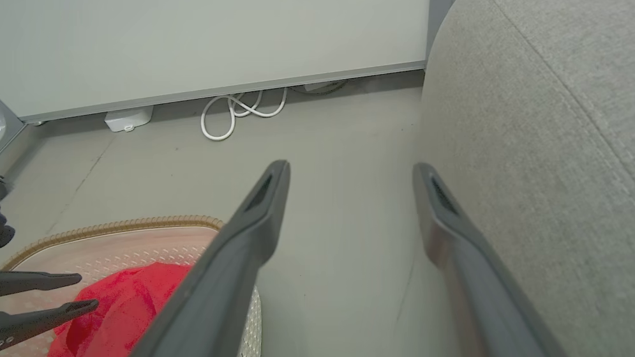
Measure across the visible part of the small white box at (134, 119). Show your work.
Actual size ≈ 9.9 cm
Edge pixels: (106, 123), (151, 117)
Size in the image = sqrt((151 - 106)^2 + (123 - 117)^2) = 45 px
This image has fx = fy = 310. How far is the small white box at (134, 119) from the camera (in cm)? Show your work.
Distance = focal length * actual size / size in the image = 310 * 9.9 / 45 = 68.2 cm
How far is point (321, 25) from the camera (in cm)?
58.8
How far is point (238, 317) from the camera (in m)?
0.068
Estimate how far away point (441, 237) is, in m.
0.076
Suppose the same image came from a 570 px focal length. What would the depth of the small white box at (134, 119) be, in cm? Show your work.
Distance = focal length * actual size / size in the image = 570 * 9.9 / 45 = 125.4 cm
